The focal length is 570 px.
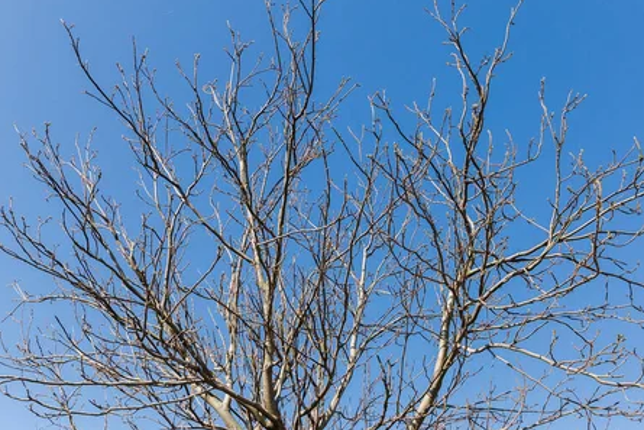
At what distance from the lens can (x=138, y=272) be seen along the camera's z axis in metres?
2.64

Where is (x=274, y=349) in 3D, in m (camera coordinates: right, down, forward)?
(-0.23, 0.66, 2.79)

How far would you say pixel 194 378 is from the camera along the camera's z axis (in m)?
2.70

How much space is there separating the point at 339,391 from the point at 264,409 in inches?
29.0

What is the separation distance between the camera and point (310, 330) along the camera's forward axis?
288 cm

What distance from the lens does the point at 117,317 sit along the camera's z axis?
8.57 ft

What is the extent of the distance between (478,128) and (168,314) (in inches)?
63.0

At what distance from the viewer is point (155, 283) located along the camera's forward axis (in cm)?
277

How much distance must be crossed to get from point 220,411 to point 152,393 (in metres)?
0.41

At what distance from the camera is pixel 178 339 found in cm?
264

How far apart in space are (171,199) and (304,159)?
79 centimetres

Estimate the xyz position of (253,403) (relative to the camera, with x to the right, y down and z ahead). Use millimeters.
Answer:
(-325, 900, 2721)

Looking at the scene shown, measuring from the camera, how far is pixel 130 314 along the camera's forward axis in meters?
2.49

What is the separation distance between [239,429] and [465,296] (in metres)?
1.49

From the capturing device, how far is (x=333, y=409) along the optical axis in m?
3.19

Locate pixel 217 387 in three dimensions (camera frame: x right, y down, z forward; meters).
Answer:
(-0.48, 0.79, 2.61)

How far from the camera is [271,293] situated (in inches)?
108

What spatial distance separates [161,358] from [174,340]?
0.14 m
